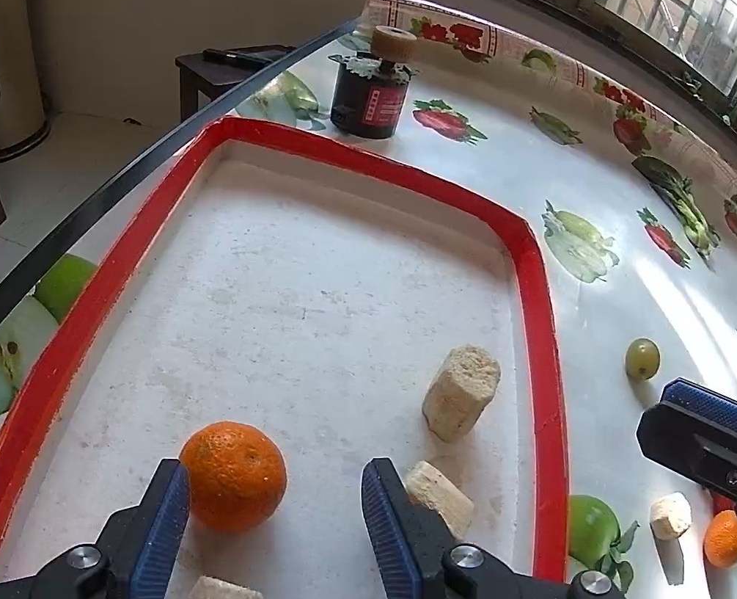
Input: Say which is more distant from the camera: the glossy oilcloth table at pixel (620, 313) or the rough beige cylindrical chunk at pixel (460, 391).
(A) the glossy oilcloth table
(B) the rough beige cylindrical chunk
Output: (A)
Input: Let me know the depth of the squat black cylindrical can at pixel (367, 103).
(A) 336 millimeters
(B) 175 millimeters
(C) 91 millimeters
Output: (A)
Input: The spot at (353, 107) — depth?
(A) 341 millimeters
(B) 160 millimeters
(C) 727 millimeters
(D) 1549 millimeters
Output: (A)
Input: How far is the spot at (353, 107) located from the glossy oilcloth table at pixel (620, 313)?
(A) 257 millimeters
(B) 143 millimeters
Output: (A)
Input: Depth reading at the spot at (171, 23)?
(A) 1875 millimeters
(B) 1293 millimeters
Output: (B)
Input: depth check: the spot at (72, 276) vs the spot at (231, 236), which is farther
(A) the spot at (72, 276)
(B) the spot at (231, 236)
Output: (B)
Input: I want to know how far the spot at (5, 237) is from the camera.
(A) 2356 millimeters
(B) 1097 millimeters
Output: (B)
